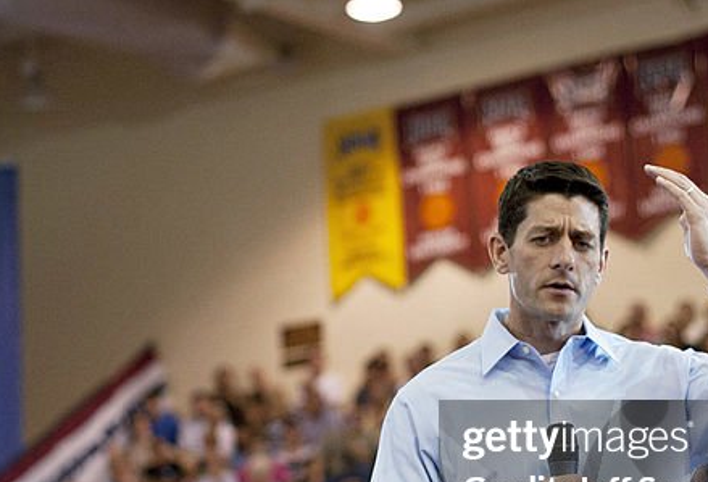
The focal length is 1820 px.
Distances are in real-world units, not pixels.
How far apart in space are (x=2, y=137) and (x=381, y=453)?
50.2 ft

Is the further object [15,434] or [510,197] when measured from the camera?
[15,434]

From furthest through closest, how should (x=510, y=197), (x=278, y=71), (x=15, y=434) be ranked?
(x=278, y=71), (x=15, y=434), (x=510, y=197)

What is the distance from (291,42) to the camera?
16.3 meters

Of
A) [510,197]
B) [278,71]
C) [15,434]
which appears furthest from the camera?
[278,71]

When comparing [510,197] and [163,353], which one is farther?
[163,353]

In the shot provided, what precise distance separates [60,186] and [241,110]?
88.7 inches

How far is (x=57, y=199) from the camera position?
17.8m

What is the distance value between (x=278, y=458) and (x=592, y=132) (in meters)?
3.54

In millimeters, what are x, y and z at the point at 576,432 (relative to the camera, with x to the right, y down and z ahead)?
(366, 316, 3016)

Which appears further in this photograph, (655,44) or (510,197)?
(655,44)

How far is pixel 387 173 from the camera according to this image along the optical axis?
15602 mm

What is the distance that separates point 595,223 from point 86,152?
1498 cm

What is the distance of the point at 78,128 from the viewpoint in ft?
58.1

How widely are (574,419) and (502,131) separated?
39.3 ft

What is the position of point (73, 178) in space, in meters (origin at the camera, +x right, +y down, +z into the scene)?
(-2.74, -0.62, 17.74)

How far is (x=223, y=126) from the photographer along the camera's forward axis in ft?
55.1

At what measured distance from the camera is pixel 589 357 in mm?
3081

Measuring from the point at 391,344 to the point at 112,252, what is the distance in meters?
3.41

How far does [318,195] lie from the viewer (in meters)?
16.1

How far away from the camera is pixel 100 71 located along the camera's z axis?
1756 centimetres

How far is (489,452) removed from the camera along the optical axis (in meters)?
3.05

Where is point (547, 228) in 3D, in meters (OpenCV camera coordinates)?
(0.31, -0.02, 2.98)
